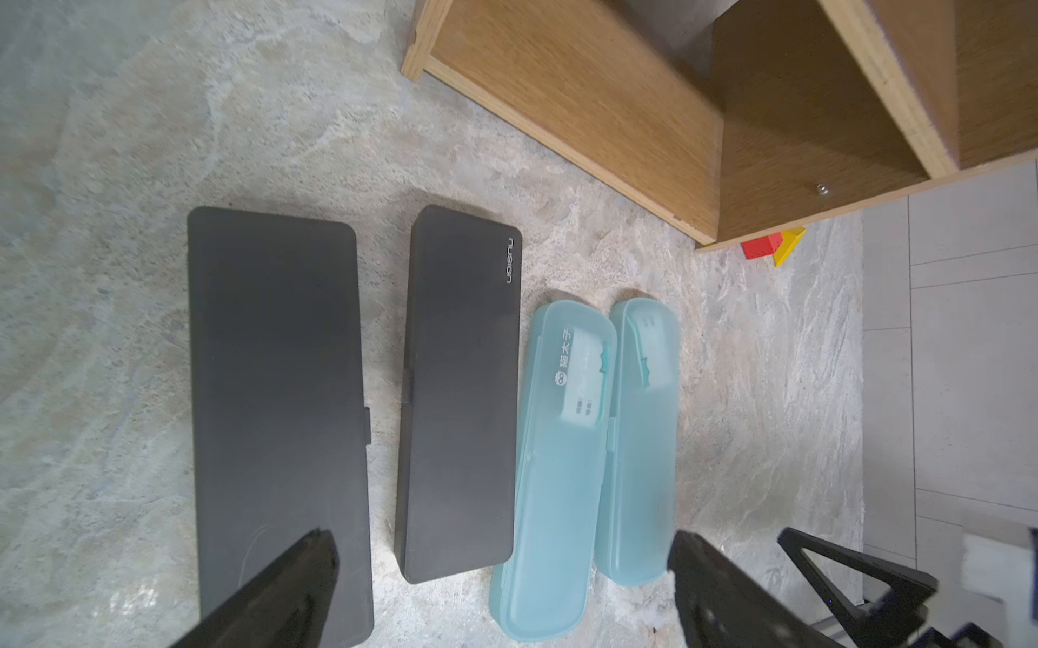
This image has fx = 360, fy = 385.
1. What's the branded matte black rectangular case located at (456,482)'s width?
7.0 cm
